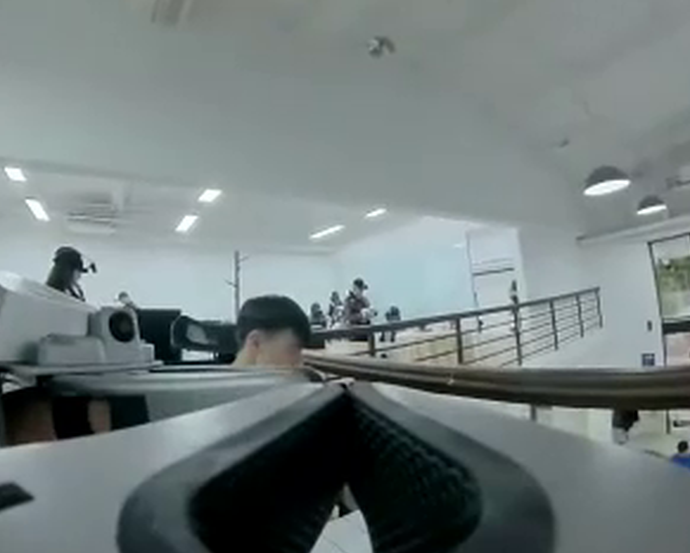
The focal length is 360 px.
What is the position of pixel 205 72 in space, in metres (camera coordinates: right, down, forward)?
(-1.216, -1.695, 2.578)

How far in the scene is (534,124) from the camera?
4.412 meters

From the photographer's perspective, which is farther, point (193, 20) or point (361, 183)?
point (361, 183)

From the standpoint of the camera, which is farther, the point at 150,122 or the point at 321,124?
the point at 321,124

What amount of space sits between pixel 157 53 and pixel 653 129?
267.06 inches

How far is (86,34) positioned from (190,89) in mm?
997

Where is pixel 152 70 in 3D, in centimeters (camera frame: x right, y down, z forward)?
(-159.6, -162.2, 237.0)

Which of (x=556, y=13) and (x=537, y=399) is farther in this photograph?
(x=556, y=13)

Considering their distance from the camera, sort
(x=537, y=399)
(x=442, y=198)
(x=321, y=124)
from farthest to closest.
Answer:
1. (x=442, y=198)
2. (x=321, y=124)
3. (x=537, y=399)

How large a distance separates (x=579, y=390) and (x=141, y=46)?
343.1 cm

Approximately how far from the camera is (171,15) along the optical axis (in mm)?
2205

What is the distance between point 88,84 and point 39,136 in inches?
21.96

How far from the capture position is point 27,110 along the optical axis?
6.382 feet

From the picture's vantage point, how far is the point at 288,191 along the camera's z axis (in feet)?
10.153

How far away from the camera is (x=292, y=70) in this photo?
295.4 cm

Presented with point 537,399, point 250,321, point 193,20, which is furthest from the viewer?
point 193,20

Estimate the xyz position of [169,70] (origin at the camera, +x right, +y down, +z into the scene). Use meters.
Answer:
(-1.477, -1.650, 2.433)

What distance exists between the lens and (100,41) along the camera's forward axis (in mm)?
2119

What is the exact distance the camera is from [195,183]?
269.9cm

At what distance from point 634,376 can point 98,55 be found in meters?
3.552

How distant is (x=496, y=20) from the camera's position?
105.37 inches

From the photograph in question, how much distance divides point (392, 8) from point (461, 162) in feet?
6.930

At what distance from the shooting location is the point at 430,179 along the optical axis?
12.872ft
